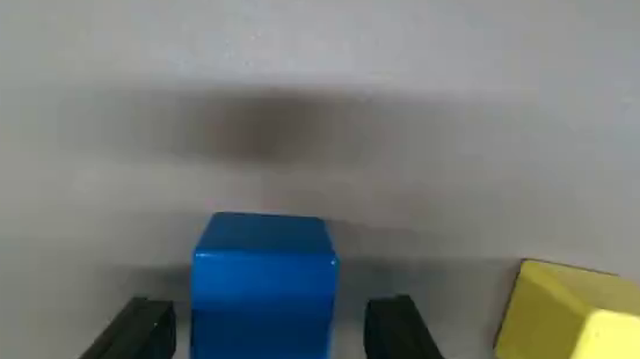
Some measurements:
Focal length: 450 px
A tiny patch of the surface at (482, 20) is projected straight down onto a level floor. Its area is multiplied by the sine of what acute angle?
Approx. 90°

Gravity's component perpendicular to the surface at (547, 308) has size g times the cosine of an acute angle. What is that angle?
Approx. 90°

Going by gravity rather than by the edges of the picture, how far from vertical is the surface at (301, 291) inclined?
Approx. 88°

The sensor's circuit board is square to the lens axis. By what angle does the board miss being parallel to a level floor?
Approx. 12°

